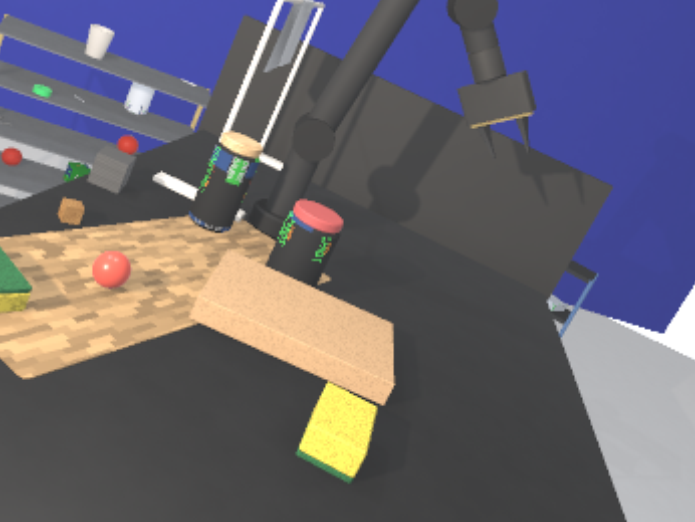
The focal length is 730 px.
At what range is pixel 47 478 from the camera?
55.3 centimetres

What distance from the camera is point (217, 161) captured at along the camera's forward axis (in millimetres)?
1060

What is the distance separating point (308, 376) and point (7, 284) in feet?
1.13

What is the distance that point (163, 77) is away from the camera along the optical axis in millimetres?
2512

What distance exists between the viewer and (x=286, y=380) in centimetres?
82.6

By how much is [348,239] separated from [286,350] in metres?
0.53

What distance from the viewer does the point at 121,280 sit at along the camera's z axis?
0.81 m

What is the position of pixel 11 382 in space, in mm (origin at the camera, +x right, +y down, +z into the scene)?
(-287, 103, 623)

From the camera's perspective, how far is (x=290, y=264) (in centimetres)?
99.9

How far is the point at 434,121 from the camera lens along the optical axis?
60.09 inches

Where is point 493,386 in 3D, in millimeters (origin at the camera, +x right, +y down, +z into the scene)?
(204, 174, 1061)

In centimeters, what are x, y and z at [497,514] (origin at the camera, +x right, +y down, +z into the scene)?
(15.1, 25.6, 78.3)

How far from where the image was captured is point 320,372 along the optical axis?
0.86 metres

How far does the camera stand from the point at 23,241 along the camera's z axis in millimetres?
829

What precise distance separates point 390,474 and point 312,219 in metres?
0.36
